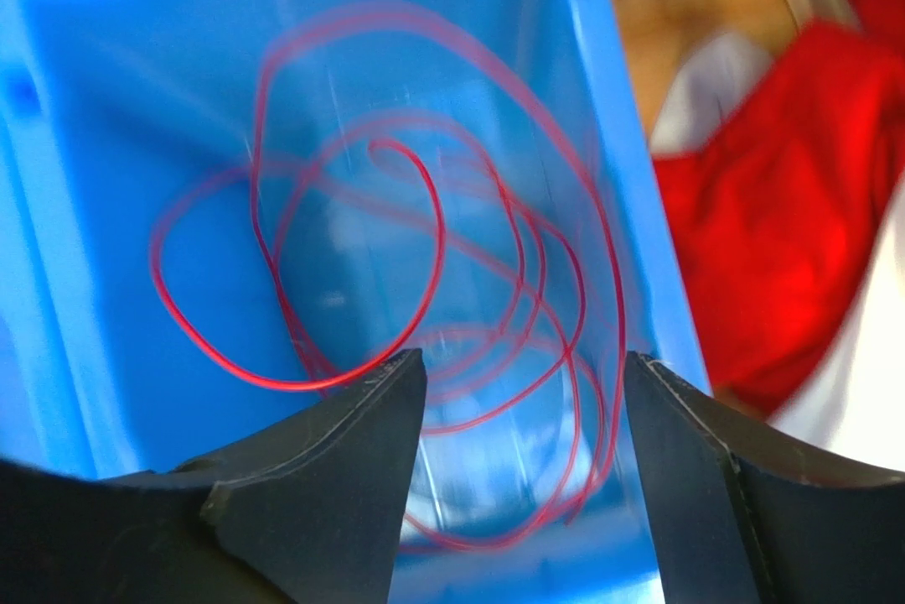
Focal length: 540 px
(1) The gripper must shift which way to line up with the blue bin @ (75, 315), left or right?
Solution: left
